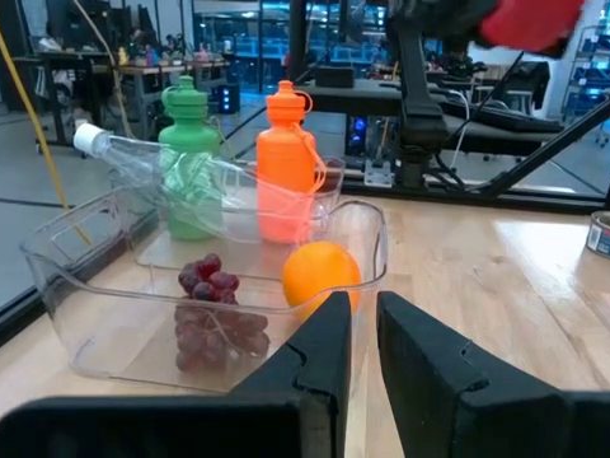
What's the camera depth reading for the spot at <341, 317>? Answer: 87 mm
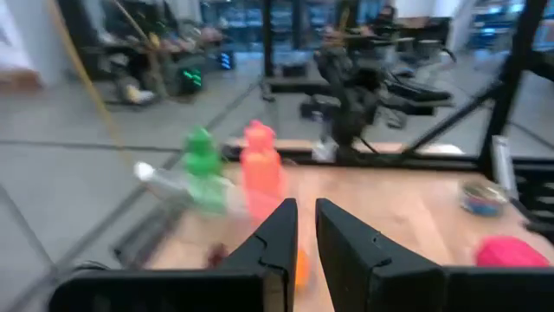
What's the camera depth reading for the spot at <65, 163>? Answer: 2847 mm
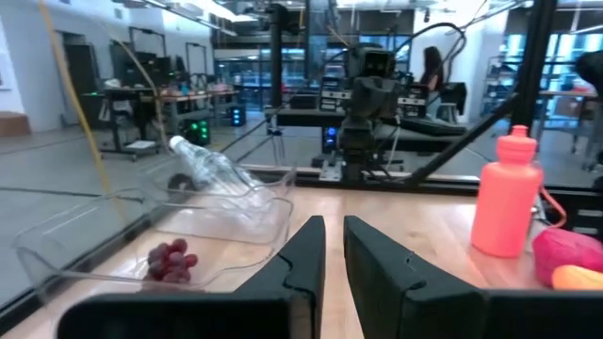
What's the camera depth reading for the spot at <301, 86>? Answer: 1263 mm
